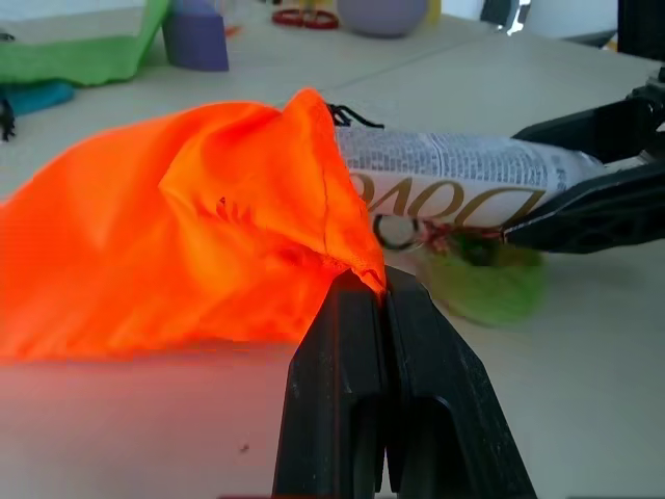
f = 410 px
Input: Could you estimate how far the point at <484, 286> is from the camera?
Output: 18.6 centimetres
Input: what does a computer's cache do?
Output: it keeps often-used data close by so it can be fetched faster.
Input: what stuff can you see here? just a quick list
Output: orange cloth bag, dove can, black grippers, green cloth, red-handled scissors
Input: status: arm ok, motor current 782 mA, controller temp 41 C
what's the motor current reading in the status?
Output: the motor current is 782 mA.
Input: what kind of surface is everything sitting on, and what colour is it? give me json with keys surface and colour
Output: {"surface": "flat tabletop", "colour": "light grey"}
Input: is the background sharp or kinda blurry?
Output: kinda blurry
